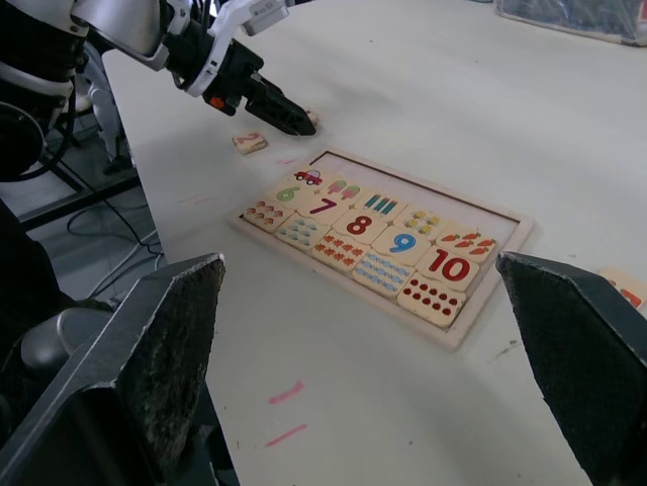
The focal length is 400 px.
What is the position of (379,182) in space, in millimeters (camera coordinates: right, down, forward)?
(49, -48, 330)

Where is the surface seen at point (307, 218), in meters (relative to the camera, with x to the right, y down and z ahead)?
(-0.010, -0.016, 0.308)

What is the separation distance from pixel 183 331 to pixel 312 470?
142mm

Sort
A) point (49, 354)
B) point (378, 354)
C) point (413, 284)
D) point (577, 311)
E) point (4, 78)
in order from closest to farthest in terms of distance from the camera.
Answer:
point (577, 311), point (378, 354), point (413, 284), point (4, 78), point (49, 354)

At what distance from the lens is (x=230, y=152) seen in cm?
39.9

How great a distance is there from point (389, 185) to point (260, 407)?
7.88 inches

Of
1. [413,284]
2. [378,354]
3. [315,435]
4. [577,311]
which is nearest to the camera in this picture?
[577,311]

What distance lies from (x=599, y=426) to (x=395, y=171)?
29.0cm

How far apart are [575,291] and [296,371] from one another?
0.17 meters

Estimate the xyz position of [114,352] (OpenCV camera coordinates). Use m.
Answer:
(-0.031, 0.017, 0.058)

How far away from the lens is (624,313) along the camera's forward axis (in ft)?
0.22

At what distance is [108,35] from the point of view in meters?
0.30

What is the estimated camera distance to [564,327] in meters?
0.07

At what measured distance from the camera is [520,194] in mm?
303

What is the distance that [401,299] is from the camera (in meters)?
0.24

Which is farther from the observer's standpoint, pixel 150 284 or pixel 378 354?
pixel 378 354

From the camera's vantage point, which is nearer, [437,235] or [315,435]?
[315,435]

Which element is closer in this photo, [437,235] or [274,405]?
[274,405]

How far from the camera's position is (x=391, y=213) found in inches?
11.80

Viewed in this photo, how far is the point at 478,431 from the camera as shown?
185 millimetres

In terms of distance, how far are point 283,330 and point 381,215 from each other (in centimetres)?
11.8

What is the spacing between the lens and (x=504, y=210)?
11.51 inches

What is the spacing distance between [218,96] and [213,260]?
308 millimetres
